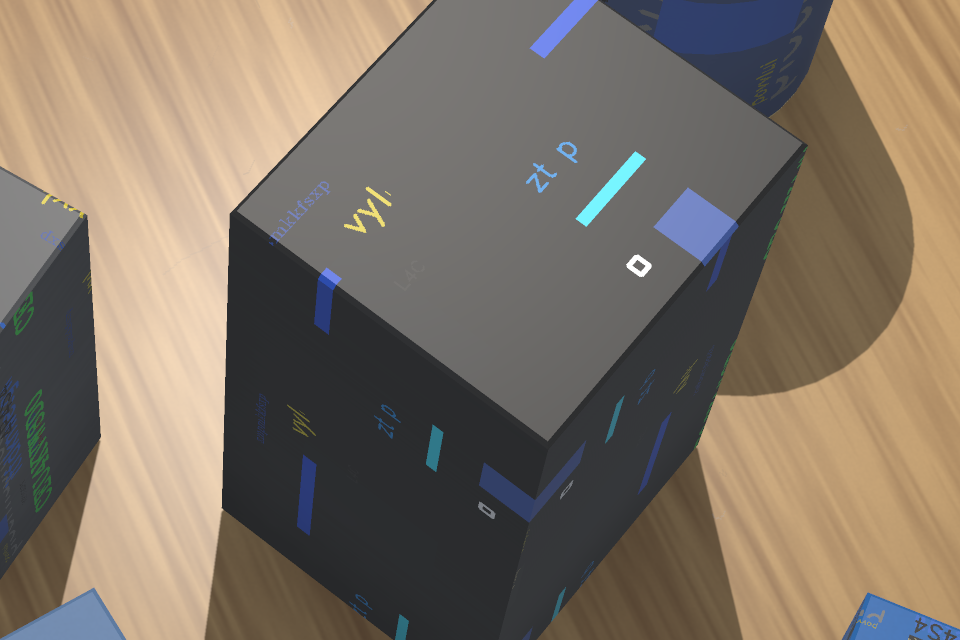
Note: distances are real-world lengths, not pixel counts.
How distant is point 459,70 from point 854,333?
0.513 feet

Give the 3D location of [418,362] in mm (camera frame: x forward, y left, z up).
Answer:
(493, 10, -7)

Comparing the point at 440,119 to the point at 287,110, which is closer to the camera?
the point at 440,119

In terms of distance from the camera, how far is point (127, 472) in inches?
24.10

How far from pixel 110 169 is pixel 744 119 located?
0.577 ft

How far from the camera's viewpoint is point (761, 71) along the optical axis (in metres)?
0.63

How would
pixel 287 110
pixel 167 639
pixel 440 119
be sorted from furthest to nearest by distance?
pixel 287 110 → pixel 167 639 → pixel 440 119

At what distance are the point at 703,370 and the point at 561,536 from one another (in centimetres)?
4.4

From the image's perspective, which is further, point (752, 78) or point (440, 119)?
point (752, 78)

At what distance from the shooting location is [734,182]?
0.51 metres

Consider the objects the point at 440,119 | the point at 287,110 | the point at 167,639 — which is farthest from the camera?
the point at 287,110

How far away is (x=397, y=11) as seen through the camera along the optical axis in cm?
66.5

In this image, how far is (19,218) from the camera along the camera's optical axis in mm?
528

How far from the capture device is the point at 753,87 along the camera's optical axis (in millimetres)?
635

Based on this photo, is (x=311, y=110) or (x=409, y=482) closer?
(x=409, y=482)

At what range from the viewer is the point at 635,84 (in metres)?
0.52

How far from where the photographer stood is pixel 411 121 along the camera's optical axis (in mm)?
508

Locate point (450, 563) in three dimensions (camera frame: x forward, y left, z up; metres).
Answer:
(0.550, 0.005, -0.043)

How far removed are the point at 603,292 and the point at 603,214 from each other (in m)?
0.01

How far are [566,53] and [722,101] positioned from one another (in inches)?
1.07

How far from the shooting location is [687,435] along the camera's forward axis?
0.60m

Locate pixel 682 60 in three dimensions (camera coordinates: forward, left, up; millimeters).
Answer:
(518, -34, 44)
